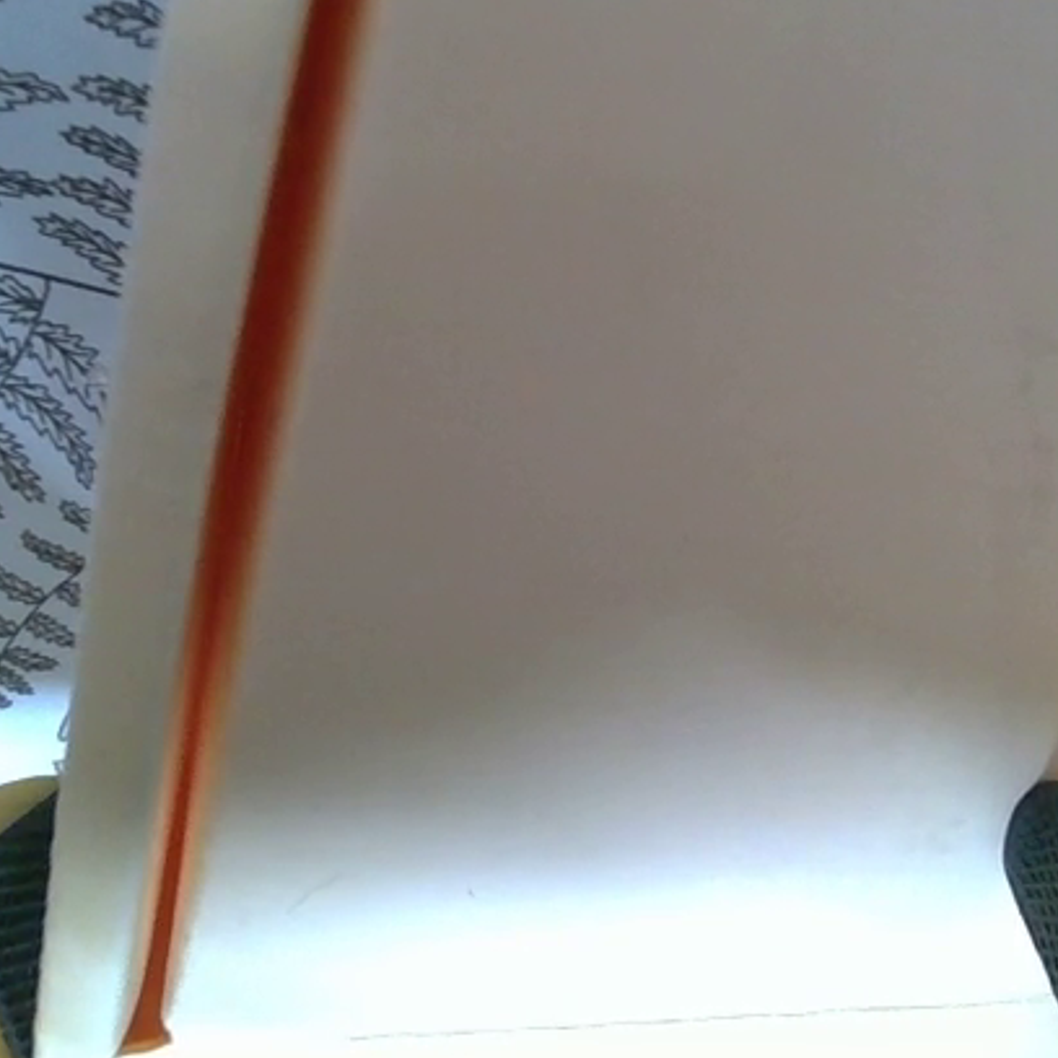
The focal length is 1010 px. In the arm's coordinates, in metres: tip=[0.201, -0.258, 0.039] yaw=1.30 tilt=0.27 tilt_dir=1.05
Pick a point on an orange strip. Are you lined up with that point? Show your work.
Orange strip: at (273, 325)
Spot straight below the gripper: (555, 732)
Gap right in the image ≈ -0.021 m
Gap up in the image ≈ 0.045 m
Image right, in the arm's axes = (cos(yaw), sin(yaw)) = (cos(1.30), sin(1.30)) = (0.267, 0.964)
Image up, in the arm's axes = (-sin(yaw), cos(yaw)) = (-0.964, 0.267)
Move = gap right × image right + gap up × image up = -0.021 × (0.267, 0.964) + 0.045 × (-0.964, 0.267) = (-0.049, -0.008) m
Target = tip + move = (0.201, -0.258) + (-0.049, -0.008) = (0.152, -0.266) m
Length of the move = √((-0.049)² + (-0.008)²) = 0.050 m
Lined up (within 0.02 m)? 0.050 ≥ 0.02, so no
